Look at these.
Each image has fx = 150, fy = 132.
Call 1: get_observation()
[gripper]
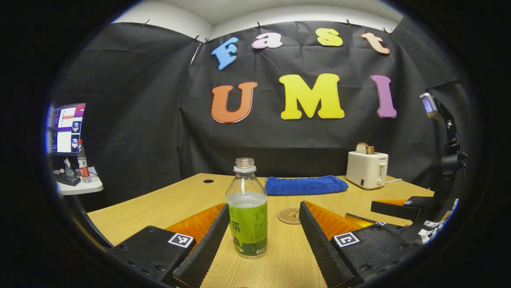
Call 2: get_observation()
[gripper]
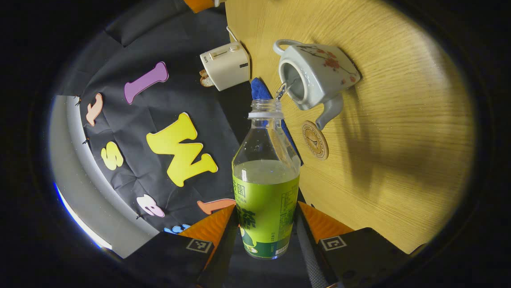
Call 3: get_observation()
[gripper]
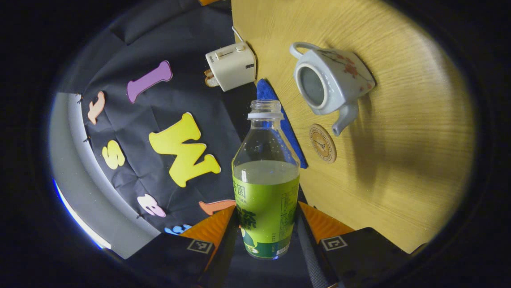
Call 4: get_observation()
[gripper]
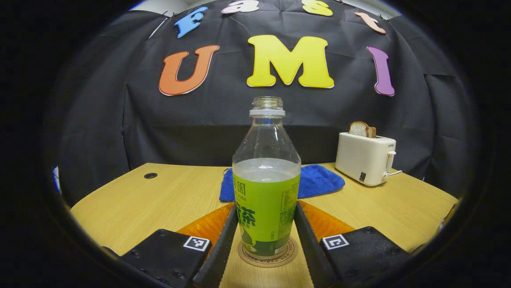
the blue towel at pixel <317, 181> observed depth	33.5 cm
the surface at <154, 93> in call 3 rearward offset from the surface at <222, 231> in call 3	45.8 cm
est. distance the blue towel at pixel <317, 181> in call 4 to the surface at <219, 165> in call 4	35.9 cm
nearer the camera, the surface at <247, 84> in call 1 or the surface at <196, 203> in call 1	the surface at <196, 203> in call 1
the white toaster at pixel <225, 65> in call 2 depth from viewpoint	36.5 cm
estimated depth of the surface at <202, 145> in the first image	81.1 cm
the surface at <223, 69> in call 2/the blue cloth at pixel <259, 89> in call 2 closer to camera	the surface at <223, 69> in call 2
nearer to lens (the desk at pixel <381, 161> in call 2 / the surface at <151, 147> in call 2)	the desk at pixel <381, 161> in call 2
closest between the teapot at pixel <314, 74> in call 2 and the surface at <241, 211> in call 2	the teapot at pixel <314, 74> in call 2
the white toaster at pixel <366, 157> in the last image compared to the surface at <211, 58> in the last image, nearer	the white toaster at pixel <366, 157> in the last image
